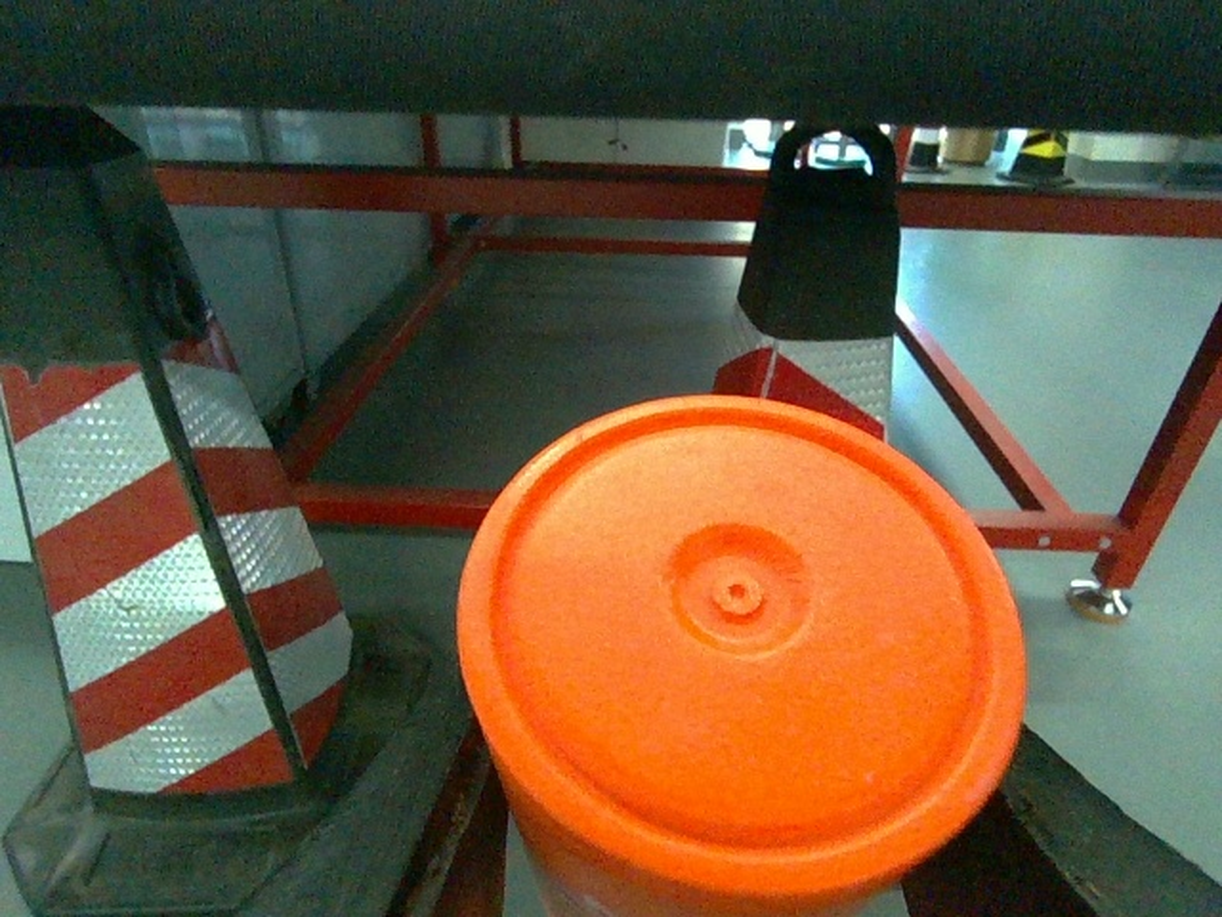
Q: how wide would u say the orange lid is
a. 1.9 in
b. 3.9 in
A: a
